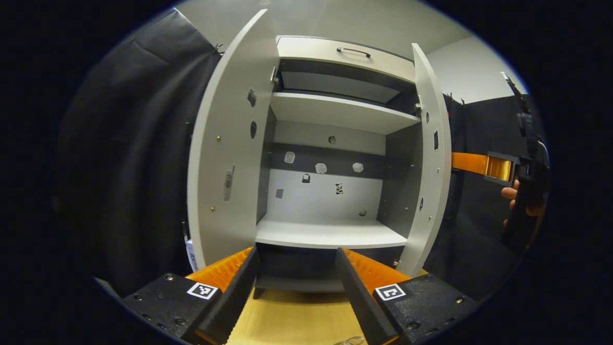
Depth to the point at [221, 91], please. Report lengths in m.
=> 0.167 metres
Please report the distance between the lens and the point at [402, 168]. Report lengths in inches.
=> 20.9 inches
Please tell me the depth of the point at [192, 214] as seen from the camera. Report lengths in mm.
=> 152 millimetres
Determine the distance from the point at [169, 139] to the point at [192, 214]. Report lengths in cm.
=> 58.3 centimetres
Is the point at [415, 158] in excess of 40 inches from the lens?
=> nope
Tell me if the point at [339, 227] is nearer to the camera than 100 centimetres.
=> yep
